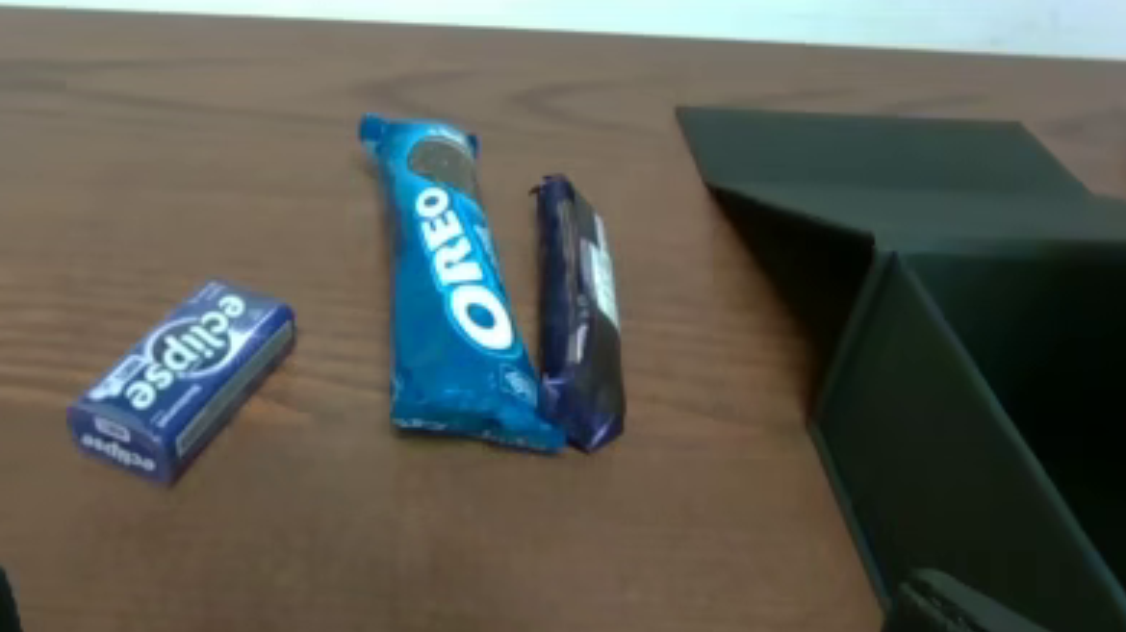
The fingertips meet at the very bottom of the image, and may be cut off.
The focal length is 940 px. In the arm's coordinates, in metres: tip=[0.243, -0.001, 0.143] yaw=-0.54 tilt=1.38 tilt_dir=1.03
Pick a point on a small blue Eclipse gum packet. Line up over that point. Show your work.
Small blue Eclipse gum packet: pixel (163, 402)
Where the gripper would land: below the picture
Error right in the picture ≈ -0.083 m
Error up in the picture ≈ 0.158 m
Picture right, in the arm's axes = (cos(yaw), sin(yaw)) = (cos(-0.54), sin(-0.54)) = (0.858, -0.514)
Picture up, in the arm's axes = (-sin(yaw), cos(yaw)) = (0.514, 0.858)
Move = error right * picture right + error up * picture up = -0.083 * (0.858, -0.514) + 0.158 * (0.514, 0.858) = (0.010, 0.178) m
New position = tip + move = (0.243, -0.001) + (0.010, 0.178) = (0.253, 0.177) m
Distance to move = sqrt(0.010^2 + 0.178^2) = 0.178 m
Already lined up (within 0.02 m)? 0.178 >= 0.02, so no
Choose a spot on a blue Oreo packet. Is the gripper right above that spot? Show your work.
Blue Oreo packet: pixel (466, 385)
Where the gripper would land: below the picture
Error right in the picture ≈ 0.013 m
Error up in the picture ≈ 0.165 m
Picture right, in the arm's axes = (cos(yaw), sin(yaw)) = (cos(-0.54), sin(-0.54)) = (0.858, -0.514)
Picture up, in the arm's axes = (-sin(yaw), cos(yaw)) = (0.514, 0.858)
Move = error right * picture right + error up * picture up = 0.013 * (0.858, -0.514) + 0.165 * (0.514, 0.858) = (0.096, 0.135) m
New position = tip + move = (0.243, -0.001) + (0.096, 0.135) = (0.339, 0.134) m
Distance to move = sqrt(0.096^2 + 0.135^2) = 0.166 m
Lined up (within 0.02 m)? 0.166 >= 0.02, so no
